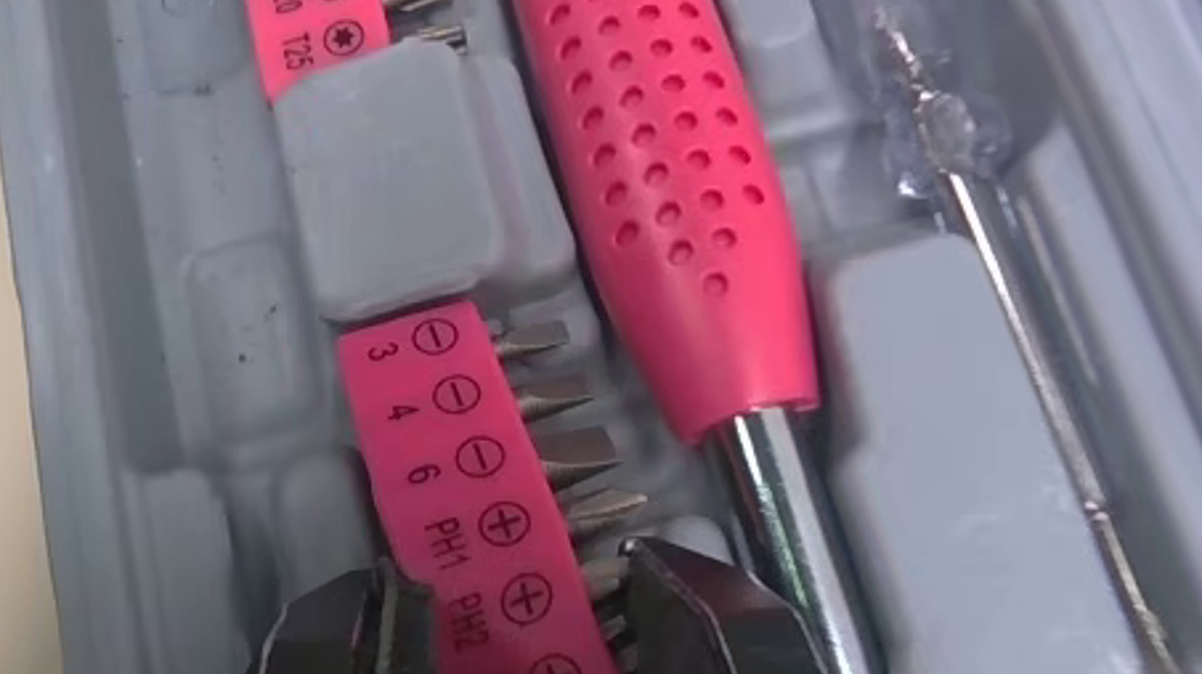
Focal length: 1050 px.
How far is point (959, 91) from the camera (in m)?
0.11
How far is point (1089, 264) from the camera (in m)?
0.10
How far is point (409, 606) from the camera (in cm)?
9.2
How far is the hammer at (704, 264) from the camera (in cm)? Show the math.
Real size ≈ 2.1 cm
Opposite edges: (601, 296), (797, 237)
Size in pixels = √((797 - 601)² + (296 - 237)²) = 205 px
Depth = focal length × real size / size in pixels = 1050 × 2.1 / 205 = 10.8 cm
